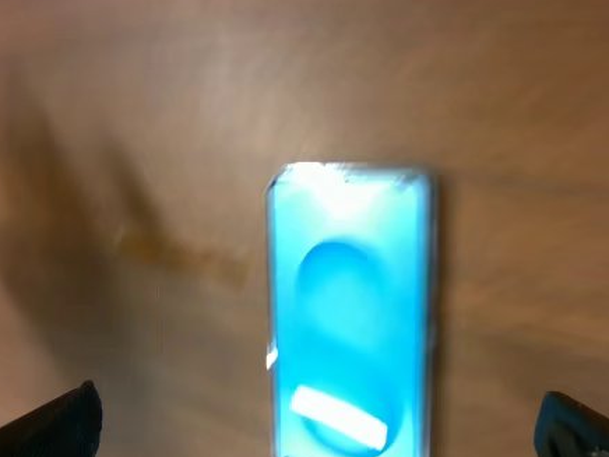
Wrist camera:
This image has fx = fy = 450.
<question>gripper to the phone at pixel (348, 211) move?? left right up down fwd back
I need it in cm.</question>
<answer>Right 1.1 centimetres, up 1.1 centimetres, forward 9.1 centimetres</answer>
